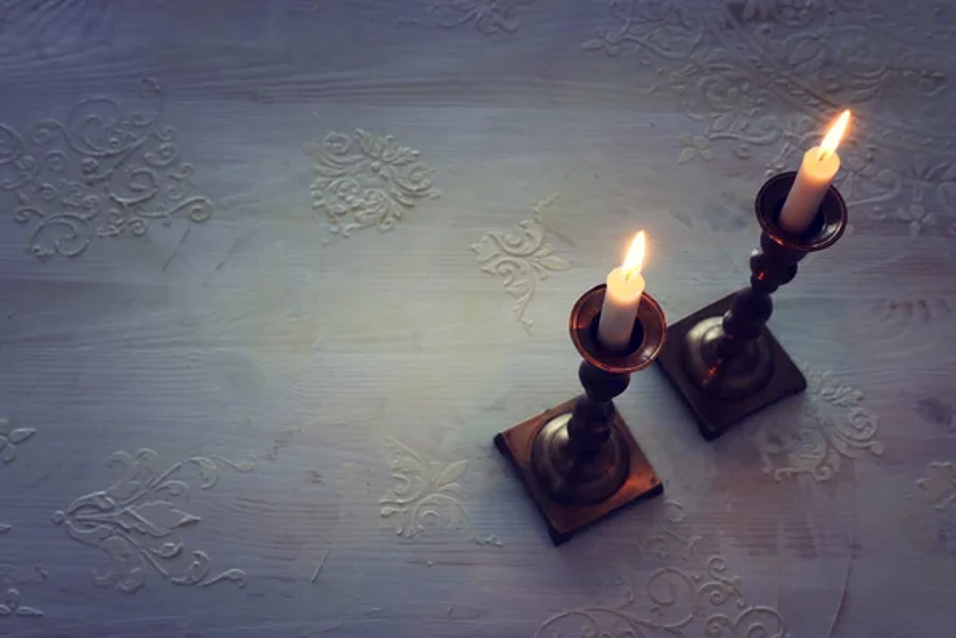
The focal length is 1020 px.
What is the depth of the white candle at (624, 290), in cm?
85.7
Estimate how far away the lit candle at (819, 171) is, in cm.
93.2
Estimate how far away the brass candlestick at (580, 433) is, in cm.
110.6
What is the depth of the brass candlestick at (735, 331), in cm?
116.0
